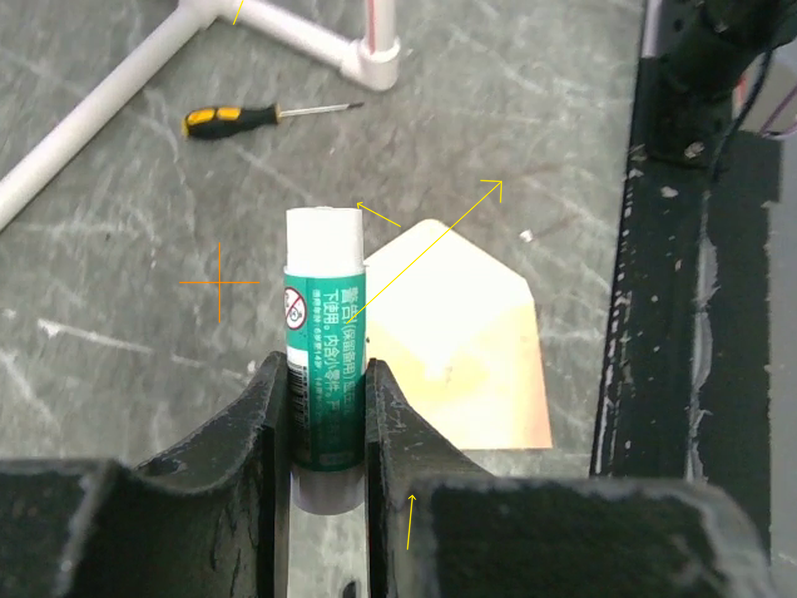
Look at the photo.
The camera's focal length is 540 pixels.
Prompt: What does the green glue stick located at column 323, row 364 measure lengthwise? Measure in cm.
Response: 6.0 cm

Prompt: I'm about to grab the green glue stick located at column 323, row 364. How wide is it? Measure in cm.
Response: 1.8 cm

